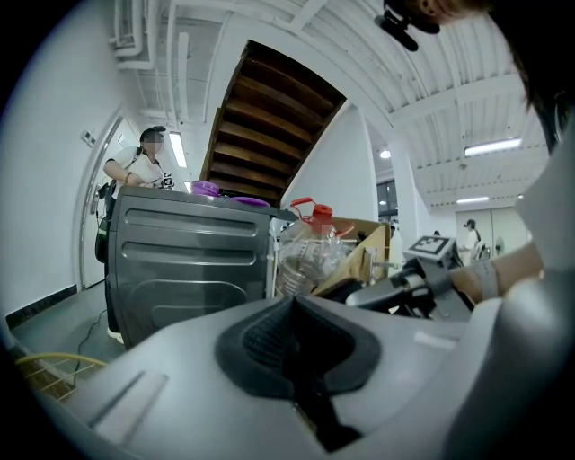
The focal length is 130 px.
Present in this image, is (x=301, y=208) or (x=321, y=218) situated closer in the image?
(x=321, y=218)

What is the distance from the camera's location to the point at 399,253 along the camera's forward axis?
62.7cm

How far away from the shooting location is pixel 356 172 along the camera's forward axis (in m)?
1.286

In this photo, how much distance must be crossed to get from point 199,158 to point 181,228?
133.36 inches

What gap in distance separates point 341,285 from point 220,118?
1881 mm

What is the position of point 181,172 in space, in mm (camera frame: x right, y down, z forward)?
(-3026, -1587, 2985)

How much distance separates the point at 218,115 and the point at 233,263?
1.692m

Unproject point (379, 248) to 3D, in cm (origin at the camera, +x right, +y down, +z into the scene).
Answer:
(43.9, 9.6, 59.7)

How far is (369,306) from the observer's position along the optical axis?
0.135 meters

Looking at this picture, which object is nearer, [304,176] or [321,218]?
[321,218]

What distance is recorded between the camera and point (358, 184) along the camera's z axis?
124.9 centimetres

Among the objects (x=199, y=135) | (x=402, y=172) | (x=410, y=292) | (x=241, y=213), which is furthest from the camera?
(x=199, y=135)

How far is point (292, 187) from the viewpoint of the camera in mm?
2404

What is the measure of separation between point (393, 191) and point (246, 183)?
5836 mm

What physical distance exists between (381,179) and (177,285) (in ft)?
21.049

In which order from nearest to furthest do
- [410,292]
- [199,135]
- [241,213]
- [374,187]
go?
[410,292] → [241,213] → [374,187] → [199,135]

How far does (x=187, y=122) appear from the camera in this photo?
1.540m

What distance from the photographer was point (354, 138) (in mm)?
1308

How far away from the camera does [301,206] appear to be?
2.087m

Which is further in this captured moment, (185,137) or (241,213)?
(185,137)

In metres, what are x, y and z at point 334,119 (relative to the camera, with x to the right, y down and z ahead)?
(0.626, -1.583, 1.572)

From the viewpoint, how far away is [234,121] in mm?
1326

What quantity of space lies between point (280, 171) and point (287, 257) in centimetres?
180.6
